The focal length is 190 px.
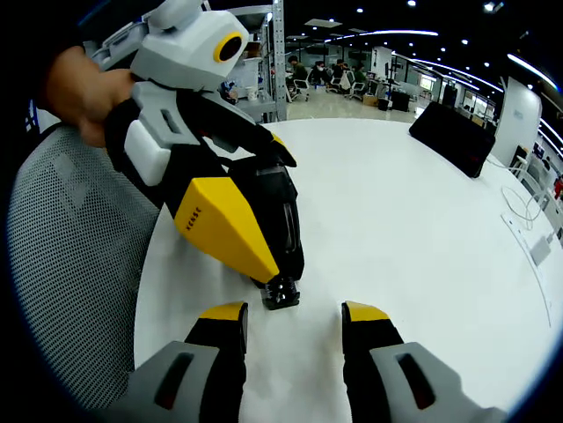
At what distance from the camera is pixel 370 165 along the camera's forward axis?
0.909 feet

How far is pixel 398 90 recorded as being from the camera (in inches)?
131.52

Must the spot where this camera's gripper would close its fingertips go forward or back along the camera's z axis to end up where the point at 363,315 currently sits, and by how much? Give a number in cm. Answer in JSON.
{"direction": "back", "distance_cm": 4.0}

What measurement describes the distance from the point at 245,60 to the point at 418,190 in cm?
111.1

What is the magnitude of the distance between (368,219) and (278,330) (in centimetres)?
14.6

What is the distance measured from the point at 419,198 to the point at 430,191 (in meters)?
0.041

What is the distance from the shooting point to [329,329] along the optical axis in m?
0.120

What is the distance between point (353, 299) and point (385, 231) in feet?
0.284

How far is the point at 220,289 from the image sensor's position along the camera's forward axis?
146 mm

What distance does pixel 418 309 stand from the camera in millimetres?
118

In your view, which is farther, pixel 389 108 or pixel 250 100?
pixel 389 108

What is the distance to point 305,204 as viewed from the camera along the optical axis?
0.709 ft

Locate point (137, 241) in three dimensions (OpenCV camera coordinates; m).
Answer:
(-0.194, 0.033, 0.181)

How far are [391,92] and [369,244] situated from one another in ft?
16.097

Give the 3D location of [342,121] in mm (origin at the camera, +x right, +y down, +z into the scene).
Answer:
(145, -255, 442)

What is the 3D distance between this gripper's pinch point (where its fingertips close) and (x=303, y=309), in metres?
0.015

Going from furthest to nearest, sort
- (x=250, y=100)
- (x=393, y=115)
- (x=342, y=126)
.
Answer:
(x=393, y=115) > (x=250, y=100) > (x=342, y=126)

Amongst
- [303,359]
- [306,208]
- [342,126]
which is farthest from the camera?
[342,126]

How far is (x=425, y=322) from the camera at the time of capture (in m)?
0.109

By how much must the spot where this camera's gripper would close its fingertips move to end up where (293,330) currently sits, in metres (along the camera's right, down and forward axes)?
(0.000, 0.024, -0.005)

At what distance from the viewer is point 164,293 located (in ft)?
0.459

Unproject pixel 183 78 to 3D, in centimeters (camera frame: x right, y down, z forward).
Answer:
(-7.1, -9.2, 8.5)

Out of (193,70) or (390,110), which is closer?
(193,70)

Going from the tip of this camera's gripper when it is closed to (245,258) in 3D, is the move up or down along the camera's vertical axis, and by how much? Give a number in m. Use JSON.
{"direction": "up", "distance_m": 0.043}

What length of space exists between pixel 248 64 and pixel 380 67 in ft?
17.344

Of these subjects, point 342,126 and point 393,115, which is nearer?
point 342,126

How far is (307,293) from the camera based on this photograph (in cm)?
14.2
